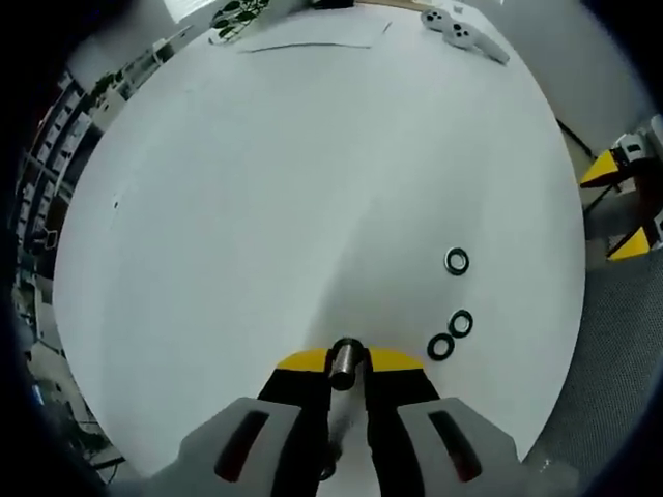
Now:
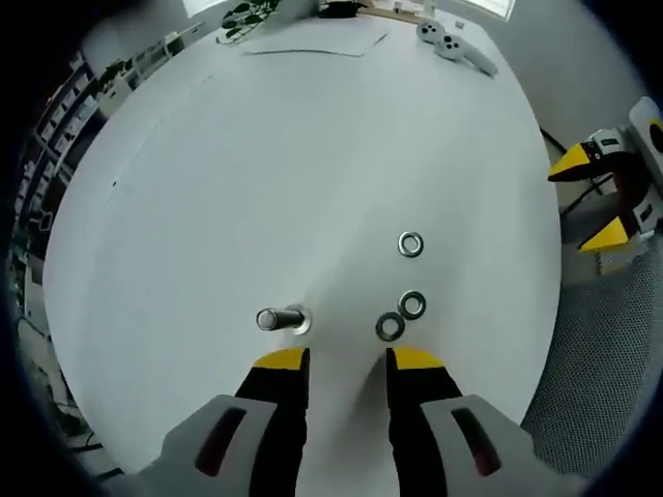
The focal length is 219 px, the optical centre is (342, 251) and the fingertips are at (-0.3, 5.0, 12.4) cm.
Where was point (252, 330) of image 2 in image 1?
[268, 336]
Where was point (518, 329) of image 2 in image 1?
[539, 328]
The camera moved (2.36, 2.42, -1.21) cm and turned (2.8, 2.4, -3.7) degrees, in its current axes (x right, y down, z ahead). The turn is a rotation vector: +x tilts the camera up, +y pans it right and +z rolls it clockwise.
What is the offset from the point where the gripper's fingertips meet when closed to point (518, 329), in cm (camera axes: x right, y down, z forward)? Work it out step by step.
Same point in image 1: (539, 328)
Lens distortion: too large to triangulate
Depth by eye: about 13.1 cm
Right of the camera: about 14.8 cm
Down from the camera: about 6.5 cm
From the fingertips = (right, down, depth) - fingertips = (14.8, 6.5, 13.1) - (-0.3, 5.0, 12.4) = (15.1, 1.5, 0.7) cm
Between the fingers? no
